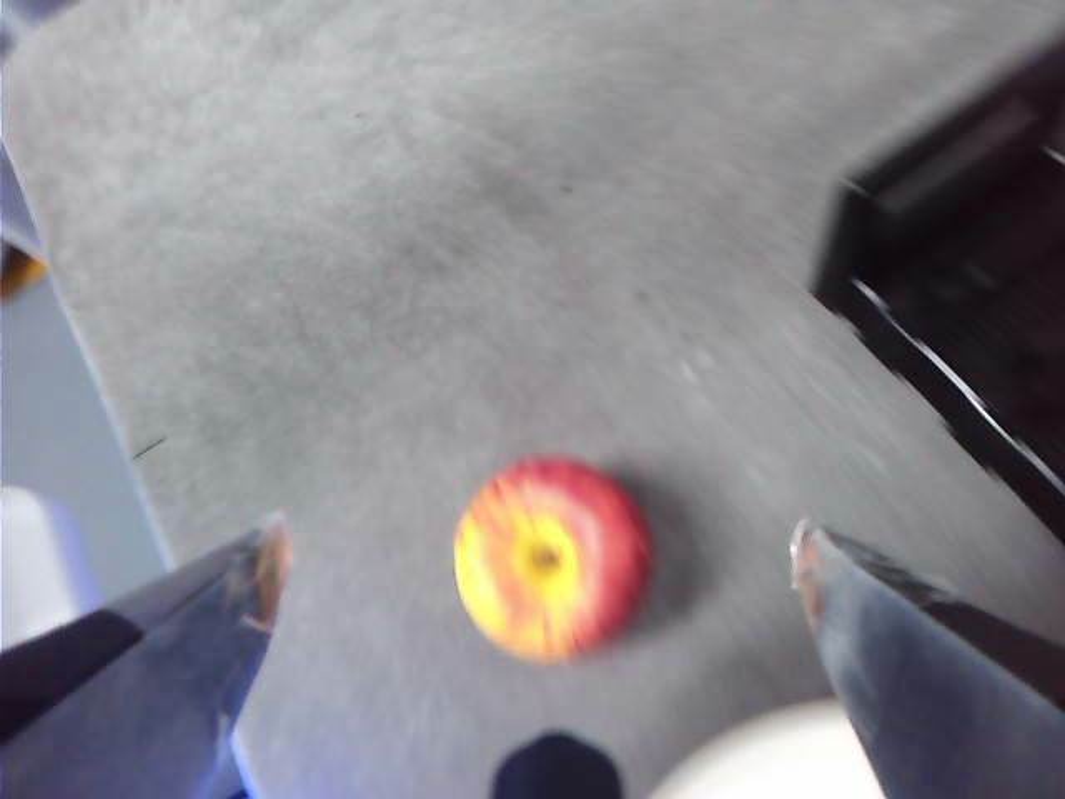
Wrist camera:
1. How wide should I open the fingers to get around the apple?
65 millimetres
2. Depth reading at the apple?
248 millimetres
